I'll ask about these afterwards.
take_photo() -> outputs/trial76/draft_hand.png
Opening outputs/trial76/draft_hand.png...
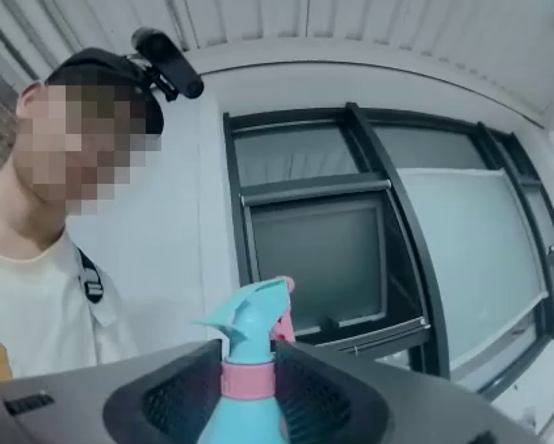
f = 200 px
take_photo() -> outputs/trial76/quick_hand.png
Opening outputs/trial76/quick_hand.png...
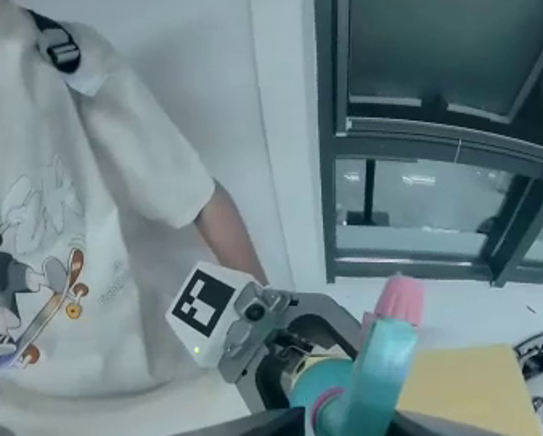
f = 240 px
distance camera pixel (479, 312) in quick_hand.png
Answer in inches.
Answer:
31.9
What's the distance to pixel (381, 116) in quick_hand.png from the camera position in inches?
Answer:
30.7
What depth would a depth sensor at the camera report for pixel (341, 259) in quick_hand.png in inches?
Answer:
46.8
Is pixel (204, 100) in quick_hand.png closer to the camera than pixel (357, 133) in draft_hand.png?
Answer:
Yes.
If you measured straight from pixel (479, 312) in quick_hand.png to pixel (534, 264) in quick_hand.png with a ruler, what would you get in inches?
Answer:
23.4
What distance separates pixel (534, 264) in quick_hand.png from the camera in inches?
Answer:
35.0
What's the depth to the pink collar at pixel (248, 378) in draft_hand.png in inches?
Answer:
3.5
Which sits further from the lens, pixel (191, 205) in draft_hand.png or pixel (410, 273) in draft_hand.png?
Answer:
pixel (410, 273) in draft_hand.png
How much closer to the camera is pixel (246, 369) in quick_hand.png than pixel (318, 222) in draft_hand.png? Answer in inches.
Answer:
38.5
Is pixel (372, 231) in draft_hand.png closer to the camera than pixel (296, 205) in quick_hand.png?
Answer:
No.
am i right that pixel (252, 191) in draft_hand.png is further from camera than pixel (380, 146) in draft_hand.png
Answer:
No.
